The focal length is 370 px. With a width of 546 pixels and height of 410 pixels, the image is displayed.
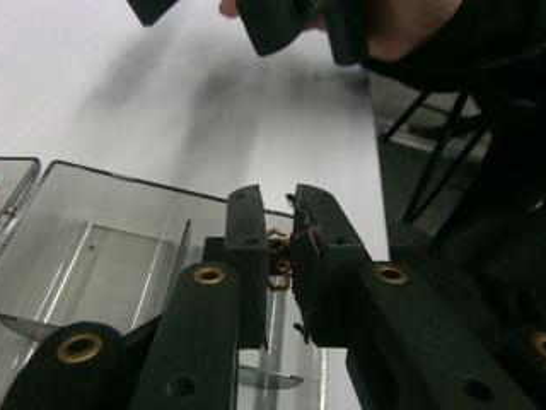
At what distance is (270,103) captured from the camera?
27.1 centimetres

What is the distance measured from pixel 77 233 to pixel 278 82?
0.18 metres

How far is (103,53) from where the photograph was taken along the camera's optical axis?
0.26 metres

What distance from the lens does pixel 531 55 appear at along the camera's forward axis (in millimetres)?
247

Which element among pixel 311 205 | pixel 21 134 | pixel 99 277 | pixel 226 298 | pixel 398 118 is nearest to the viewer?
pixel 226 298

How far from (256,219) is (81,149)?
0.537ft

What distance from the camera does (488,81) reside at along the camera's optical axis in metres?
0.27

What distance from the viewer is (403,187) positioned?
105.4cm

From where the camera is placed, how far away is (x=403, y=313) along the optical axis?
0.06 meters

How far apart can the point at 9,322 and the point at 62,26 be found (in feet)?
0.77

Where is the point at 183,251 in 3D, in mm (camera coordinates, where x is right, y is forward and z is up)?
(-43, 176, -23)

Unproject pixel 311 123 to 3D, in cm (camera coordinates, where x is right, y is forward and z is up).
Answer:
(2.7, 26.9, 5.8)

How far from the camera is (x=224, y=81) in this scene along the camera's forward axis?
274mm

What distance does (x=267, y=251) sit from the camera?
0.264ft

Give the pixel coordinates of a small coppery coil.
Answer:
[277,257]

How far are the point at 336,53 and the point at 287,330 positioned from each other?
17.0cm

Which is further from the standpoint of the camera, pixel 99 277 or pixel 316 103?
pixel 316 103

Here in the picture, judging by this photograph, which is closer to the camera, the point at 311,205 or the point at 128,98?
the point at 311,205
